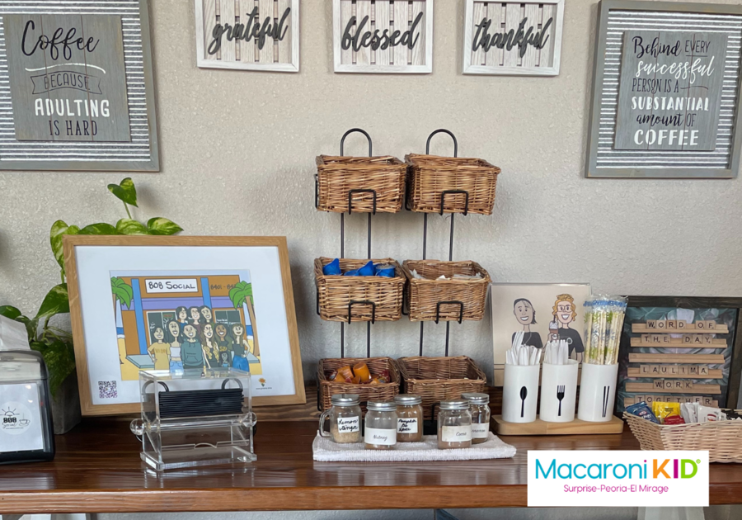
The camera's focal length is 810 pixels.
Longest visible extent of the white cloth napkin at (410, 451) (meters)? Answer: Estimated 0.363 m.
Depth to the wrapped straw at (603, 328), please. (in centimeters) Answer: Its depth is about 156.5 cm.
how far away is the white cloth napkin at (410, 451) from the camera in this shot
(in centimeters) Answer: I'd say 145.3 cm.
